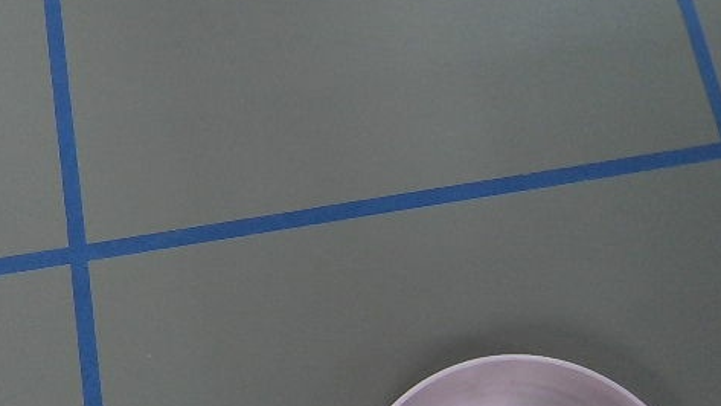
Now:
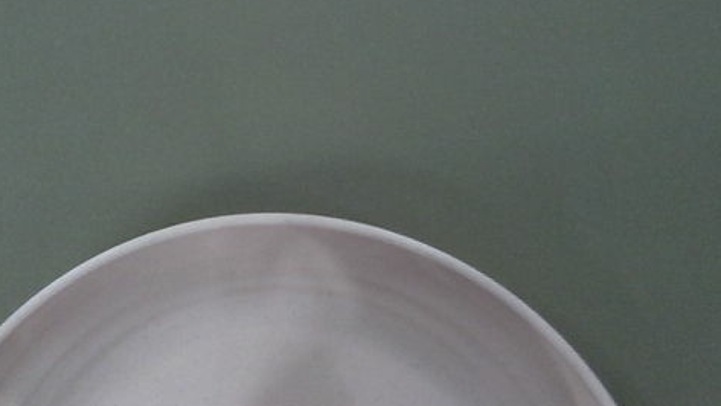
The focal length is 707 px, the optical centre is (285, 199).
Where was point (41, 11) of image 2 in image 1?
[348, 253]
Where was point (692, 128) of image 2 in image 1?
[681, 296]
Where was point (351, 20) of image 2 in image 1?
[509, 250]
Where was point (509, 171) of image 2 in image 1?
[598, 323]
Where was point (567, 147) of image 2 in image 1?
[624, 309]
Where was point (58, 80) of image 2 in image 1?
[362, 289]
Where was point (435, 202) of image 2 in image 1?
[564, 341]
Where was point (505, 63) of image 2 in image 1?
[588, 268]
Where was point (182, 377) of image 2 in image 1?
out of view
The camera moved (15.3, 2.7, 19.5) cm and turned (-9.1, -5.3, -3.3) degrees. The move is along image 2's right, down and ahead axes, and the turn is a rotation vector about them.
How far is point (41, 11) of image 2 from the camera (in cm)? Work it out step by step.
In image 1: (348, 253)
Lens distortion: small
Corrected for the turn = (348, 253) rotated by (9.1, 5.3, 3.3) degrees = (415, 146)
Disparity in x = 415 - 41 = 374 px
Pixels from centre = 415 - 285 = 130 px
Depth = (focal length * move right - pixels from centre * move ahead) / disparity = (707 * 15.3 - 130 * 19.5) / 374 = (10817.1 - 2535) / 374 = 8282.1 / 374 = 22.1 cm
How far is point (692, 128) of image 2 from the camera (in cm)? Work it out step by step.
In image 1: (681, 296)
Lens distortion: small
Corrected for the turn = (681, 296) rotated by (9.1, 5.3, 3.3) degrees = (763, 211)
Disparity in y = 211 - 128 = 83 px
Pixels from centre = 211 - 199 = 12 px
Depth = (focal length * move down - pixels from centre * move ahead) / disparity = (707 * 2.7 - 12 * 19.5) / 83 = (1908.9 - 234) / 83 = 1674.9 / 83 = 20.2 cm
